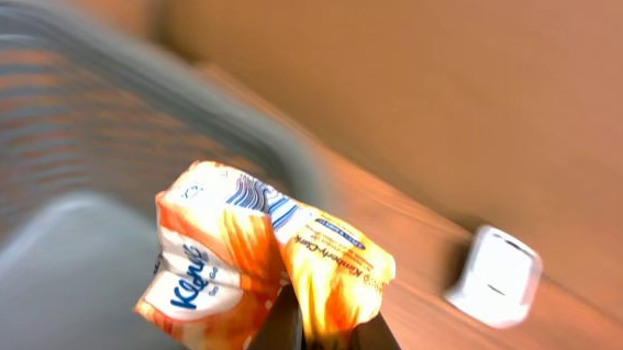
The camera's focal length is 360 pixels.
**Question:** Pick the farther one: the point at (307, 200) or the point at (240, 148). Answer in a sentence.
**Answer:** Of the two, the point at (307, 200) and the point at (240, 148), the farther is the point at (240, 148).

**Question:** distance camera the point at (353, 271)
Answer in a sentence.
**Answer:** The distance between the lens and the point at (353, 271) is 7.8 centimeters.

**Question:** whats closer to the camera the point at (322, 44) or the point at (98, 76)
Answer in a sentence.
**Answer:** Weighing the point at (322, 44) against the point at (98, 76) for camera distance, the nearer is the point at (98, 76).

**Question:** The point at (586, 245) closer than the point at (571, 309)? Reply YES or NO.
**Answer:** YES

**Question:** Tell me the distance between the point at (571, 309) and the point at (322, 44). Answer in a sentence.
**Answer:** The estimated distance from the point at (322, 44) to the point at (571, 309) is 66.6 centimeters.

